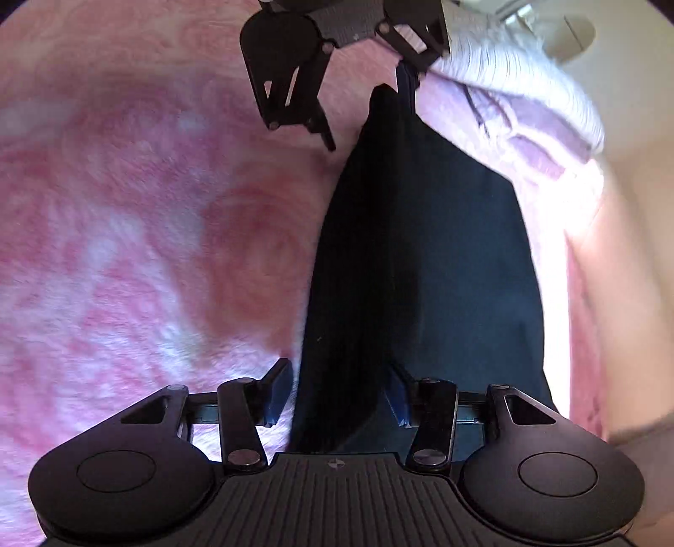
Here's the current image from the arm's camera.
[request] Find out if the spot at (512, 164) is farther than 100 cm from the camera
A) No
B) Yes
[reply] A
[request] Range to the spot at (485, 94)?
A) 95 cm
B) 58 cm
[reply] B
[request] Is it more than 1.9 cm from the camera to the spot at (378, 526)?
A) No
B) Yes
[reply] B
[request] Which is at less depth: the spot at (291, 528) or the spot at (529, 66)?
A) the spot at (529, 66)
B) the spot at (291, 528)
[reply] B
[request] What's the 3D distance the spot at (378, 526) to the spot at (485, 94)?
A) 84 cm
B) 122 cm
C) 177 cm
D) 256 cm
[reply] A
